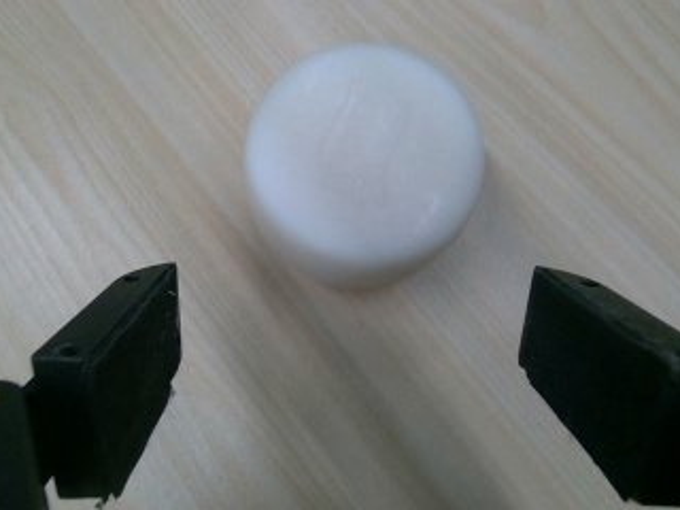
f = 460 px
| depth reading for point (549, 470) | 14.1 centimeters. |
| depth reading for point (296, 130) | 11.8 centimeters. |
| point (617, 315) observed depth | 7.5 centimeters. |
| range to point (262, 319) | 14.3 centimeters. |
